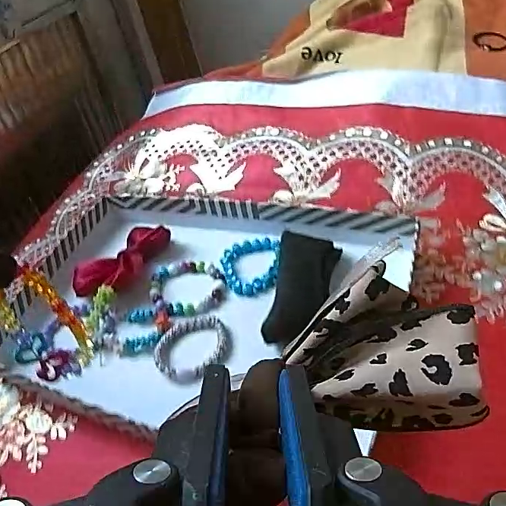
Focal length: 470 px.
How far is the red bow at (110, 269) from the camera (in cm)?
44.5
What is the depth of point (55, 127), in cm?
70.6
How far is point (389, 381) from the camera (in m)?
0.120
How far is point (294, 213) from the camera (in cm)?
41.3
